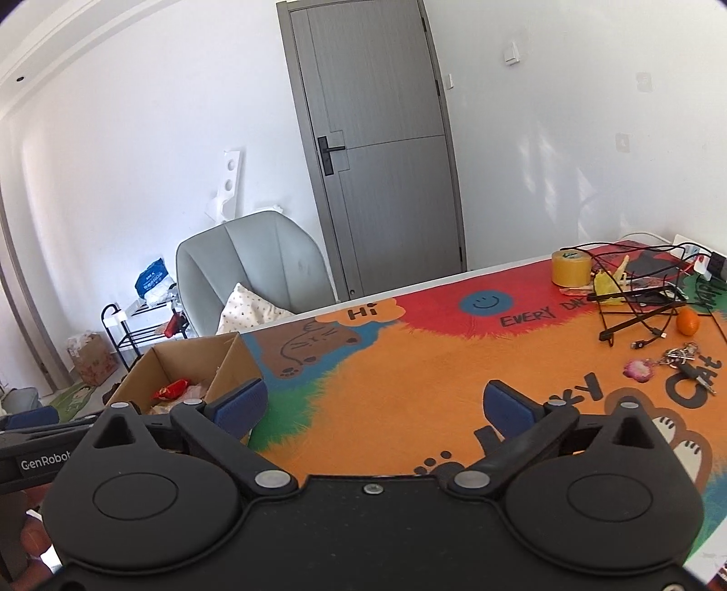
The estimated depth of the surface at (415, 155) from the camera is 1887 mm.
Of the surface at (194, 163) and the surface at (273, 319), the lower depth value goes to the surface at (273, 319).
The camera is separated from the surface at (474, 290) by 610 mm.
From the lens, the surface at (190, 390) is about 393 mm away.
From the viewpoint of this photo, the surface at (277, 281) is 1050 mm away.
